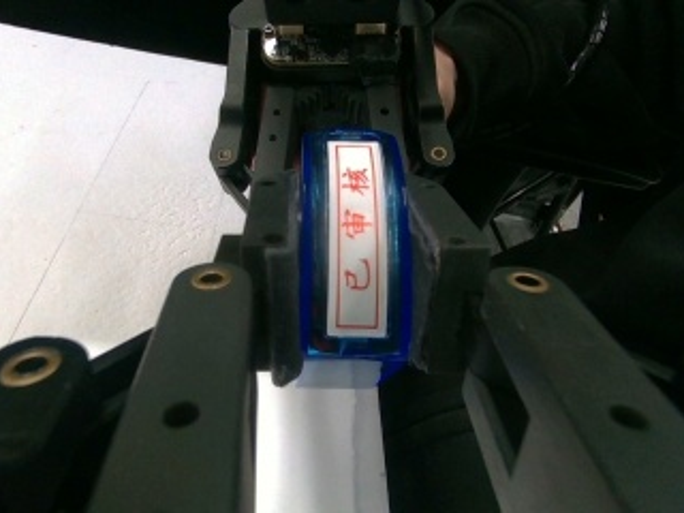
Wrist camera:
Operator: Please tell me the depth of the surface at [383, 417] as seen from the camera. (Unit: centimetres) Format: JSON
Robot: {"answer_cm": 25.8}
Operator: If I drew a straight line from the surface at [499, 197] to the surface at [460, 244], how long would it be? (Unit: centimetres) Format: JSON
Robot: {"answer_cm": 36.3}
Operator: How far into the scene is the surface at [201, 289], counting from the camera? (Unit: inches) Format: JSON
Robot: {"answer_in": 2.9}
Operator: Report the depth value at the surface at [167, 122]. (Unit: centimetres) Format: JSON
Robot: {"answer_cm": 39.1}
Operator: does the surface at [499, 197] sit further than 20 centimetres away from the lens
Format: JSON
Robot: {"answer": true}
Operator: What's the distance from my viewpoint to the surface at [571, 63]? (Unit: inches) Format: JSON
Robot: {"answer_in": 12.3}
